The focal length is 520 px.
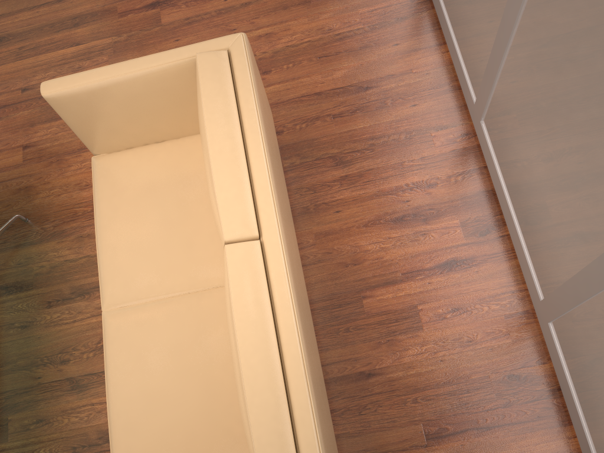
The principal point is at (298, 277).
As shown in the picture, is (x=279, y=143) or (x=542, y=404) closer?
(x=542, y=404)

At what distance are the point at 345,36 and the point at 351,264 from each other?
1.35 meters

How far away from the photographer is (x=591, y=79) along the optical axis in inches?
59.7

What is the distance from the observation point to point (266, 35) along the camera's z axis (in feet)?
9.85

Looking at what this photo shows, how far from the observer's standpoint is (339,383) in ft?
7.85

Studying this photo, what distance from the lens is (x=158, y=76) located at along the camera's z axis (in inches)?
82.2

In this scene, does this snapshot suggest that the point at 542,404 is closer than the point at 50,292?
Yes

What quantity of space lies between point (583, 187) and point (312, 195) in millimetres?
1308

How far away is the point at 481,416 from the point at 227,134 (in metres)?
1.59

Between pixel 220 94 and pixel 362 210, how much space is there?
3.21ft

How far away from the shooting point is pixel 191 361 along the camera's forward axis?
82.0 inches

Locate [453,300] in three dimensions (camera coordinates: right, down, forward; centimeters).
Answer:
(72, 11, 243)

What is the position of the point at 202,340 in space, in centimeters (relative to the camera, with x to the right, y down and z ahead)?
(-39, 25, 211)

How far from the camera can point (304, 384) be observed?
5.32 feet

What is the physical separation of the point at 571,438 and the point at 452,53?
77.3 inches

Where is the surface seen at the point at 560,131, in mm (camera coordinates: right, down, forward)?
(893, -497, 1774)

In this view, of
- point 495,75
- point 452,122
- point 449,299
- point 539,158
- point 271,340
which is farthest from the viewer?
point 452,122

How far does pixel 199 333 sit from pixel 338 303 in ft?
2.35

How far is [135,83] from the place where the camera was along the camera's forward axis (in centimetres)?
210

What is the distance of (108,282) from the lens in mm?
2231

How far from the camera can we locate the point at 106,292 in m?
2.22

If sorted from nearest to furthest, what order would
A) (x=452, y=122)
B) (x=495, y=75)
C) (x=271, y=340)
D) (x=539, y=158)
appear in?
(x=271, y=340) < (x=539, y=158) < (x=495, y=75) < (x=452, y=122)

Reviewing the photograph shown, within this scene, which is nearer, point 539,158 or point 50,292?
point 539,158
